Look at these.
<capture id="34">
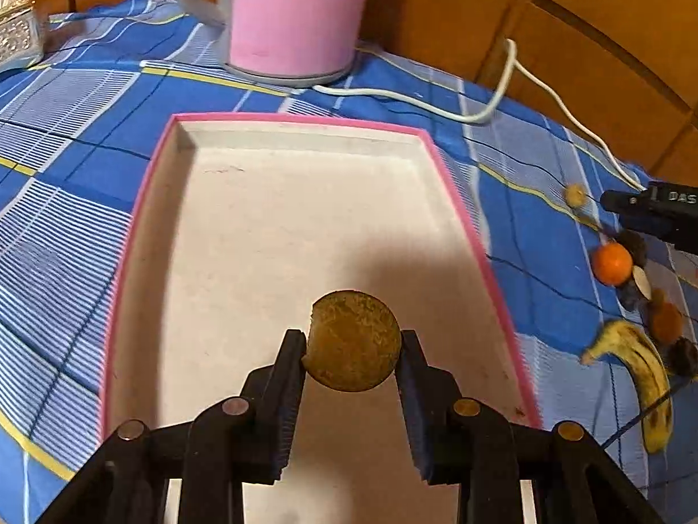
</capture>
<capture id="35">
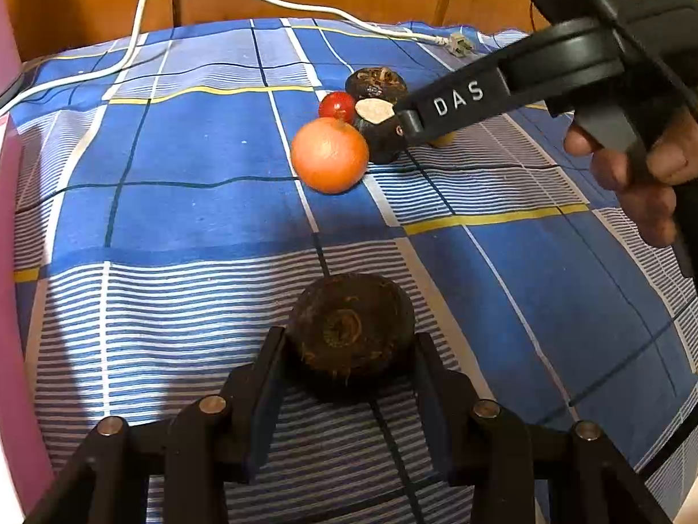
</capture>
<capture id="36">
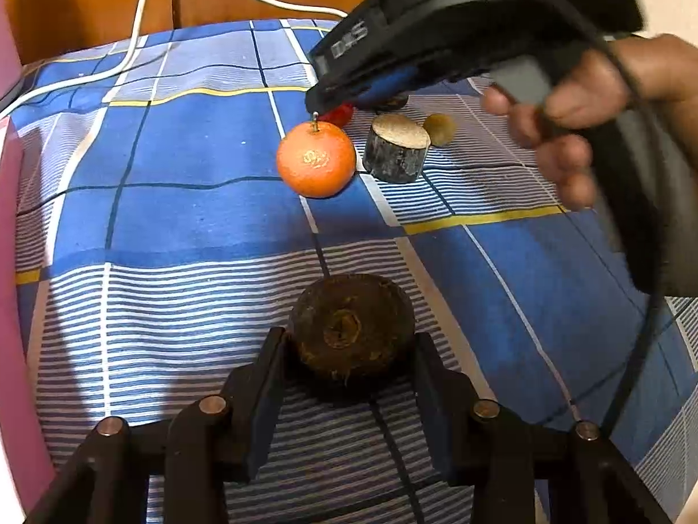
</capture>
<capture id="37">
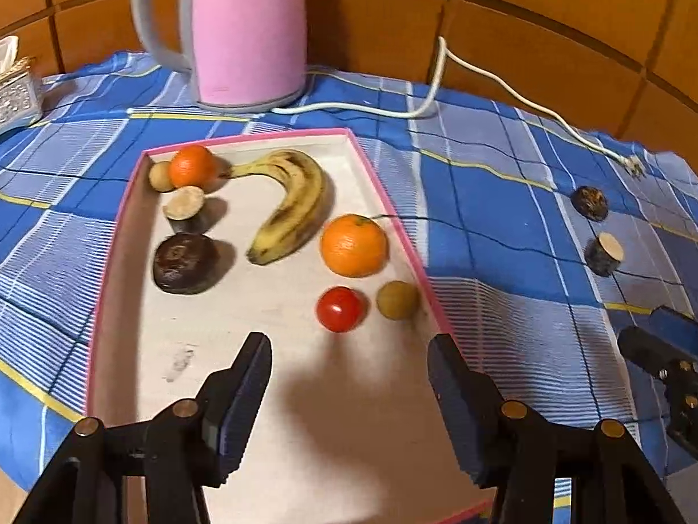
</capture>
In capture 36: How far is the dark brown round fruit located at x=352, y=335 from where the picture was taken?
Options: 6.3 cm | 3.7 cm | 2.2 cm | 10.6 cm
10.6 cm
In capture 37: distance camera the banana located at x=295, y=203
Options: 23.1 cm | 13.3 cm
23.1 cm
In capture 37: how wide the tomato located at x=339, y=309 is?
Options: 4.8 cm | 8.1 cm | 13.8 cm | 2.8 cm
2.8 cm
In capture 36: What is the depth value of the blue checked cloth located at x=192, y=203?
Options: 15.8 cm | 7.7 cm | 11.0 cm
15.8 cm
